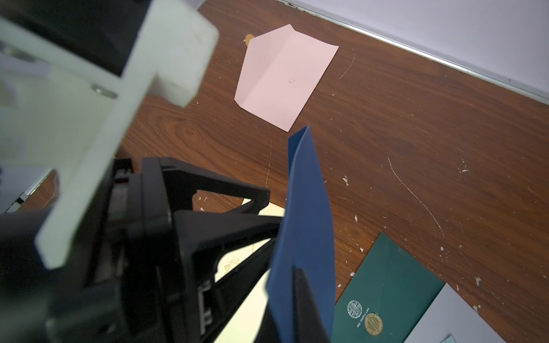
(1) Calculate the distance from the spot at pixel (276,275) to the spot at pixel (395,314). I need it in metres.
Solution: 0.311
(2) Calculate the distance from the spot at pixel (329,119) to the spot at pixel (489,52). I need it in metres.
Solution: 0.325
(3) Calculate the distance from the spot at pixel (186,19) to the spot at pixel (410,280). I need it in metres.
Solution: 0.389
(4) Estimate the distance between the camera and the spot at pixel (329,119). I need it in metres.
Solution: 0.406
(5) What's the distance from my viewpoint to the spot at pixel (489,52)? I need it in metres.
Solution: 0.370
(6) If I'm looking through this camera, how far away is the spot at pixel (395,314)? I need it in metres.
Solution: 0.279
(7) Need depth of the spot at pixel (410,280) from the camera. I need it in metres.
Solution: 0.298
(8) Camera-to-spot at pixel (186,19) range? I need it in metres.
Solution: 0.063
